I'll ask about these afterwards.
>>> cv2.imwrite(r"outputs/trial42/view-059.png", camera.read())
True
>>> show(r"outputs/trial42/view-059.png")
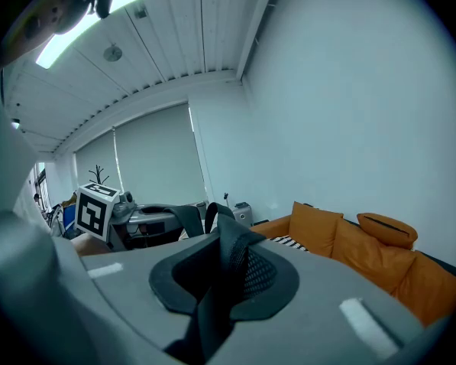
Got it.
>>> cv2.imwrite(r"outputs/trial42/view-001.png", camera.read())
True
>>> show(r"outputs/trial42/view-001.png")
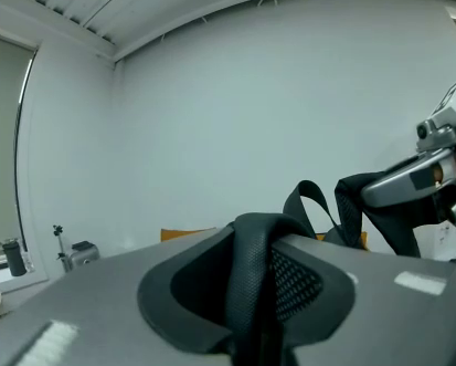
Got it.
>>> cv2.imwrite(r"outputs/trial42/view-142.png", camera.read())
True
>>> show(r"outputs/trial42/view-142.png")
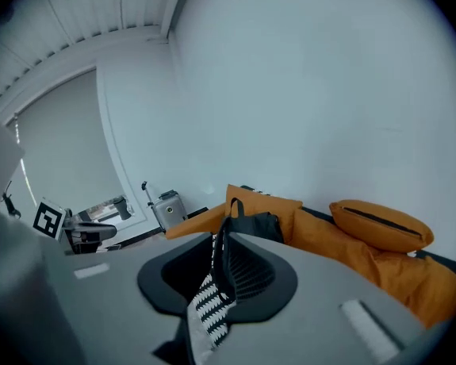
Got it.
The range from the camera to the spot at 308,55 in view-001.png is 0.98 m.
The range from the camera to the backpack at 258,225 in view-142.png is 0.44 m.
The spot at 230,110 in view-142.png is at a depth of 0.77 m.
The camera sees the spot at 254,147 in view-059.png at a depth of 1.89 m.
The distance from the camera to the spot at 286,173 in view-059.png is 1.36 m.
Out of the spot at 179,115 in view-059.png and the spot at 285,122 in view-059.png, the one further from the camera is the spot at 179,115 in view-059.png.
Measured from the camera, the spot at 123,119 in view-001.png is 1.79 m away.
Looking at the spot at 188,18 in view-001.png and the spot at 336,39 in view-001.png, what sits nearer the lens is the spot at 336,39 in view-001.png.
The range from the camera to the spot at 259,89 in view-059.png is 1.41 m.
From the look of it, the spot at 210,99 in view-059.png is 1.75 m from the camera.
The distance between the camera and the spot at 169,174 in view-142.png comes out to 1.46 m.
